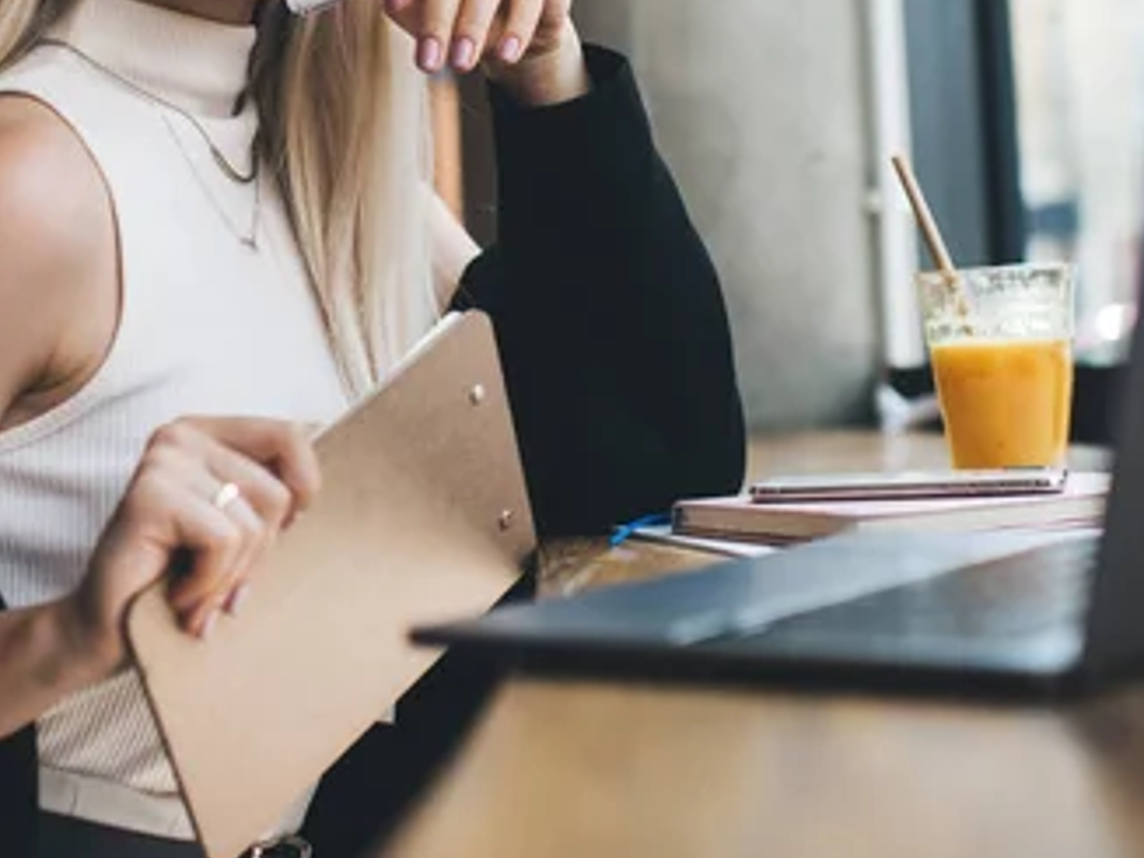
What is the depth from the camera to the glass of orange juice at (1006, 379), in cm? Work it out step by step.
Opposite edges: (995, 266), (995, 470)
Real size across the line of sight ≈ 14.9 cm
Size in pixels = 470 - 266 = 204 px
Focal length ≈ 1910 px
Depth = focal length × real size / size in pixels = 1910 × 14.9 / 204 = 139.5 cm
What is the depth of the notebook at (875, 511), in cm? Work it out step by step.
Opposite edges: (672, 525), (1103, 495)
Real size across the line of sight ≈ 24.5 cm
Size in pixels = √((1103 - 672)² + (525 - 495)²) = 432 px
Depth = focal length × real size / size in pixels = 1910 × 24.5 / 432 = 108.3 cm
